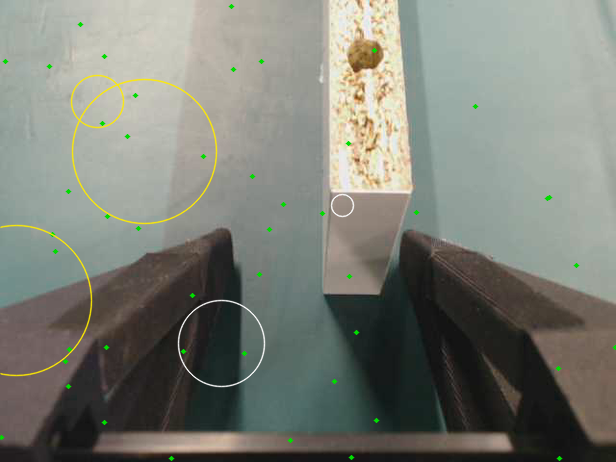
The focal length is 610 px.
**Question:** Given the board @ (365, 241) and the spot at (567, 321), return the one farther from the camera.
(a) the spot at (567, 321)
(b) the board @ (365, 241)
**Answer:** (b)

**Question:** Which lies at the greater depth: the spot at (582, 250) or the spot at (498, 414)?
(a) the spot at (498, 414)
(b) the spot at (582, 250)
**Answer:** (b)

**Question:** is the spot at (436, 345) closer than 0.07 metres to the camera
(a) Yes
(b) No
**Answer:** (b)

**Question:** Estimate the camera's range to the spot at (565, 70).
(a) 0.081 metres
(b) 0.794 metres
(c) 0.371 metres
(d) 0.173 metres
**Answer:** (d)

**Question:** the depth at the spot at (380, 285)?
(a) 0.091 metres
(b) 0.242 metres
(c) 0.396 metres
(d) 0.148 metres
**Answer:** (d)

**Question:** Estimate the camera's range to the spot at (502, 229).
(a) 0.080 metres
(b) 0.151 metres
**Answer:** (b)

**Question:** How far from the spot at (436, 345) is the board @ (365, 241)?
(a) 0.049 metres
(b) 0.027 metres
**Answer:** (b)

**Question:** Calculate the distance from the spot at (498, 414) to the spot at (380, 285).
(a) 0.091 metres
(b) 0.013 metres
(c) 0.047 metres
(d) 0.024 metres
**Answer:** (c)

